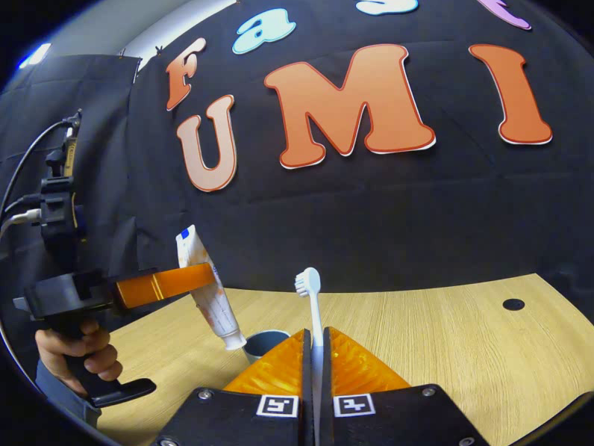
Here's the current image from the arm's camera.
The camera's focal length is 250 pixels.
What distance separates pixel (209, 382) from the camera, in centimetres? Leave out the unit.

28.4

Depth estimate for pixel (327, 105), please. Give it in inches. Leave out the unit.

18.2

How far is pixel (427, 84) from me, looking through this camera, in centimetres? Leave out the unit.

35.0

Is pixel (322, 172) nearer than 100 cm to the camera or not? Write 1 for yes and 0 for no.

1

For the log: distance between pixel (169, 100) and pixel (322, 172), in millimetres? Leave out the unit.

730

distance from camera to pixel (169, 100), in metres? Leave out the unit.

0.715

